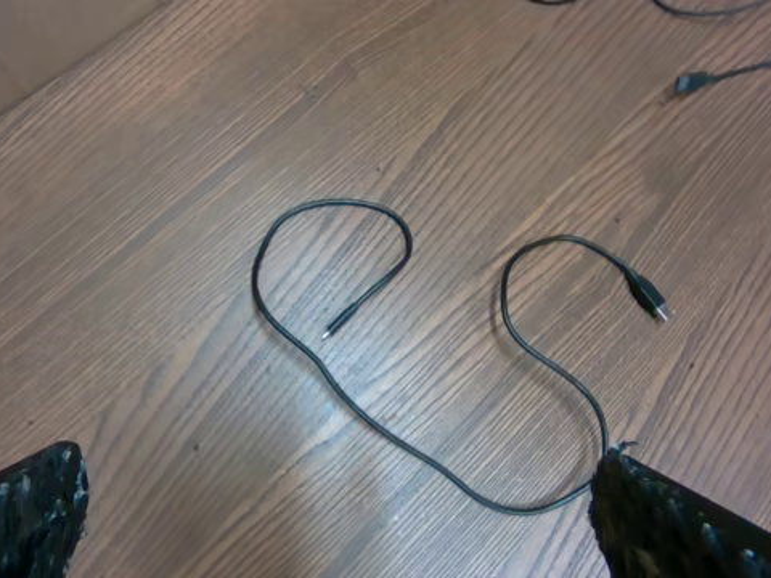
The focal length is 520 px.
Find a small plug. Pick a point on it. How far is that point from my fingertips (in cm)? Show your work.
Where the fingertips would meet: pixel (342, 474), depth ≈ 9.5 cm
Small plug: pixel (651, 299), depth ≈ 43.8 cm
Forward = object depth - fingertip depth = 43.8 - 9.5 = 34.3 cm
Right of the fingertips ≈ 25.7 cm
Down from the fingertips ≈ -2.5 cm
Total distance = √(forward² + right² + down²) = √(34.3² + 25.7² + (-2.5)²) = 42.9 cm
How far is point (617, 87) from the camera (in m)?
0.495
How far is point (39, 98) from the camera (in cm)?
44.8
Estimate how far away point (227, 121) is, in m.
0.455
